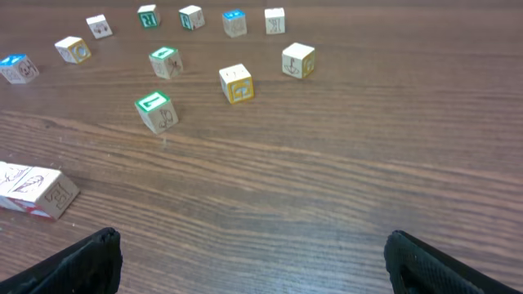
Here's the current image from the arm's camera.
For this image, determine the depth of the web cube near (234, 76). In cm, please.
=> 29.8 cm
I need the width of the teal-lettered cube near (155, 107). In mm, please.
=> 34 mm
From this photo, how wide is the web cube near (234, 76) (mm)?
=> 33 mm
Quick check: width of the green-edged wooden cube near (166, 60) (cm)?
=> 4.0 cm
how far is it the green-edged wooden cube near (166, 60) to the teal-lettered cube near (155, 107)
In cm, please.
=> 10.5 cm
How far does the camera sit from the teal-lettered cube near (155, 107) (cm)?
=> 27.0 cm
